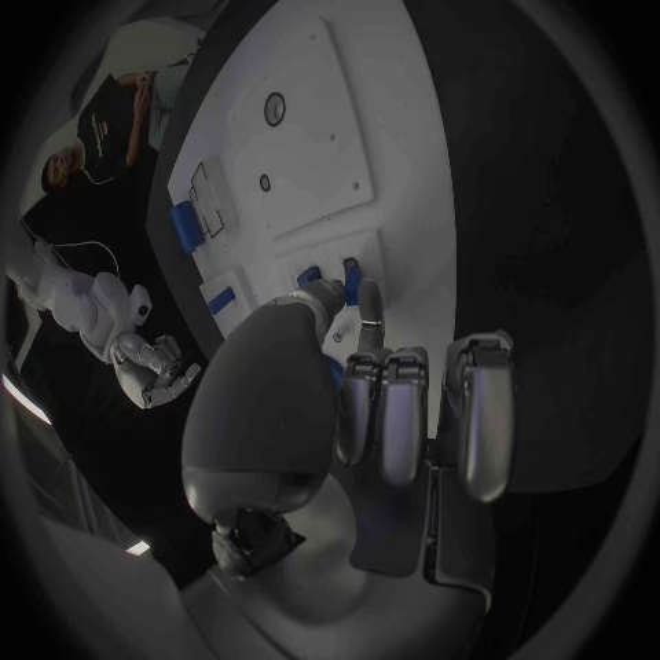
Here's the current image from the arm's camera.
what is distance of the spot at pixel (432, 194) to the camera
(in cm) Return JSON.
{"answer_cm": 10}
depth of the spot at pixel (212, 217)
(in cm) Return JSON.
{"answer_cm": 17}
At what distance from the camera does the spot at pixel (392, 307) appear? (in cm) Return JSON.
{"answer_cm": 15}
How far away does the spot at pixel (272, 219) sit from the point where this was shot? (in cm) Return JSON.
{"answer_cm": 15}
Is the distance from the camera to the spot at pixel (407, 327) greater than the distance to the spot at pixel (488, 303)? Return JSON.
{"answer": true}
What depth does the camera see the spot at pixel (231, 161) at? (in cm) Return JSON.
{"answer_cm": 15}
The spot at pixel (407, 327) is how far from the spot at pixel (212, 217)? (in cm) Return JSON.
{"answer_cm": 23}
